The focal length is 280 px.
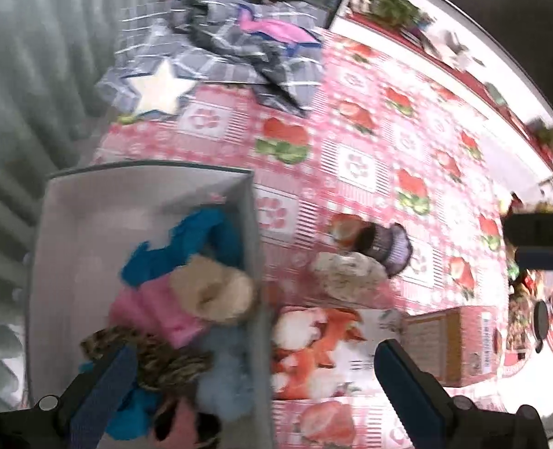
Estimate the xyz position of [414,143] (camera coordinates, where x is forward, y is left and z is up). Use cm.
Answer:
(52.9, -29.1, 17.7)

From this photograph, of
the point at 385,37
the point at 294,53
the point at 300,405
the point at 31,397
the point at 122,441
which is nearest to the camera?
the point at 31,397

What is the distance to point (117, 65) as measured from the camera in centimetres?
39.4

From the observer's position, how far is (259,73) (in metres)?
0.435

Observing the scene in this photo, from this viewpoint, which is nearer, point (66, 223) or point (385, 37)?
point (66, 223)

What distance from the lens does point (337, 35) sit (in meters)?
0.566

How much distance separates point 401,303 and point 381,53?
0.584 meters

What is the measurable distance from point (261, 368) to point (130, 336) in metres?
0.117

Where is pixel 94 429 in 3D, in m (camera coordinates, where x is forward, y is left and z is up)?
(0.056, 0.056, -0.061)

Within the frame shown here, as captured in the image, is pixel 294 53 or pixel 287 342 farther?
pixel 294 53

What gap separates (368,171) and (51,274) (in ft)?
1.512

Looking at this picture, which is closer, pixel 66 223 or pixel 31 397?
pixel 31 397

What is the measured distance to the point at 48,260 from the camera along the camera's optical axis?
0.202 m

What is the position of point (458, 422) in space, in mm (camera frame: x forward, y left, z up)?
(53, -54, -53)

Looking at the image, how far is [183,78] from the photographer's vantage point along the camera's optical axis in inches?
15.01

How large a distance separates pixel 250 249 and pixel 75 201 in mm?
200

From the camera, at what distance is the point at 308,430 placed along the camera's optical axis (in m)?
0.269

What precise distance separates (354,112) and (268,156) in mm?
227

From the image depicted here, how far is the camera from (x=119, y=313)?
23.1 cm

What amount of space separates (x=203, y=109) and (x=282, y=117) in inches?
4.98

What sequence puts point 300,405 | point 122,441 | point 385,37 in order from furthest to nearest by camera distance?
1. point 385,37
2. point 300,405
3. point 122,441

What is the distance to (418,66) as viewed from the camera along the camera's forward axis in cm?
157.9

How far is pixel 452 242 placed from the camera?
45.7 centimetres
